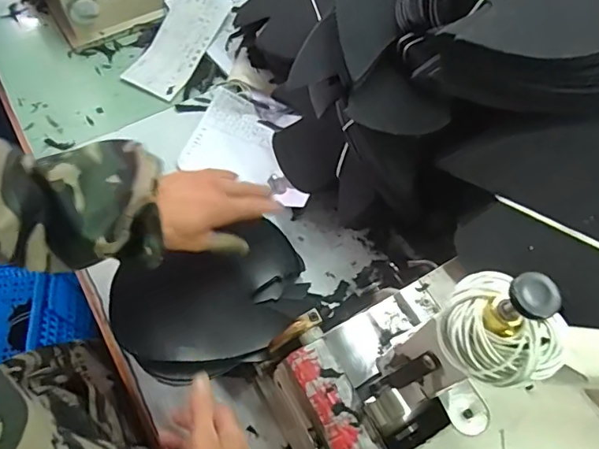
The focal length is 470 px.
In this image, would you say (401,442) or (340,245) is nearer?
(401,442)

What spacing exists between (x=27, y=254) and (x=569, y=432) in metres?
0.48

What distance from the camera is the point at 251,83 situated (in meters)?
0.75

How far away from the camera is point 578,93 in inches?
14.84

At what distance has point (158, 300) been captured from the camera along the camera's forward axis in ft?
1.69

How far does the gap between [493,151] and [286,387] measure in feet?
0.93

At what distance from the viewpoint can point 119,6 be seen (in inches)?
31.02

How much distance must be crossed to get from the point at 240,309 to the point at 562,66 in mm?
373

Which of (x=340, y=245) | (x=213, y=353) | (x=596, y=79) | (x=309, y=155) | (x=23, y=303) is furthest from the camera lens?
(x=23, y=303)

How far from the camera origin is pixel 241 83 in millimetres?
729

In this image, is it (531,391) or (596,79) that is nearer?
(596,79)

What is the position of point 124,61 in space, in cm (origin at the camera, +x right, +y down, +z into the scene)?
(-28.9, -26.9, 78.5)

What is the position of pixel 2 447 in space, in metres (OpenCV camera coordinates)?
(-0.161, 0.121, 0.258)

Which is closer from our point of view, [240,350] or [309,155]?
[240,350]

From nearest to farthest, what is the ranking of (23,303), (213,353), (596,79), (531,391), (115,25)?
(596,79)
(531,391)
(213,353)
(115,25)
(23,303)

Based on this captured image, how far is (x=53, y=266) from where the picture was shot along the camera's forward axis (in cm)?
40.5

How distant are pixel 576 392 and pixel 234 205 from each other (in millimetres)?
356

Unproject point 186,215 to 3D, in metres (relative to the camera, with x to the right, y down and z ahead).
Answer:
(-0.105, -0.008, 0.439)

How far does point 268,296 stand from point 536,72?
1.085ft

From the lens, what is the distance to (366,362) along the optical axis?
42.4cm

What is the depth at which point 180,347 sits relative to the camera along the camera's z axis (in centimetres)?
48.3

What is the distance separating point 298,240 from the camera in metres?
0.64

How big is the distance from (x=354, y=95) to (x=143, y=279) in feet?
0.98
